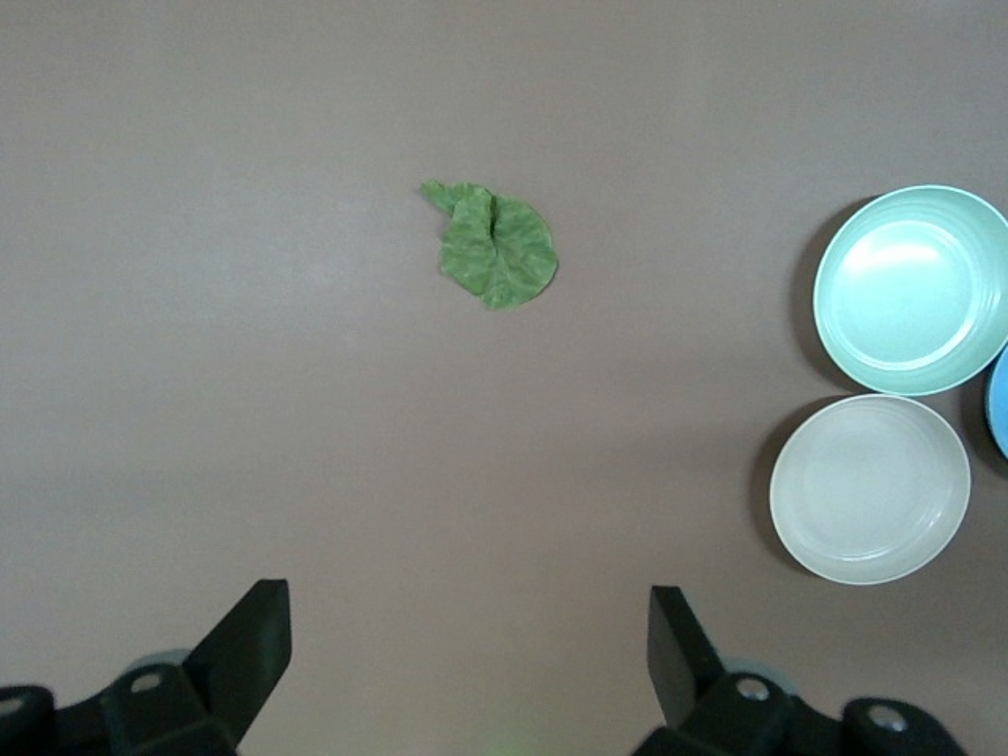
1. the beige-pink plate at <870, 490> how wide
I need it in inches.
~7.8 in
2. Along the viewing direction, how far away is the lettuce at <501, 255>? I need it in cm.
~59.6 cm
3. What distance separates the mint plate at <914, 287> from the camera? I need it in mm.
~590 mm
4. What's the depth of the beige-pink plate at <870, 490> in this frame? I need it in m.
~0.621 m
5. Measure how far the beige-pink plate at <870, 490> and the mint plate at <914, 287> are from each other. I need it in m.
~0.207 m
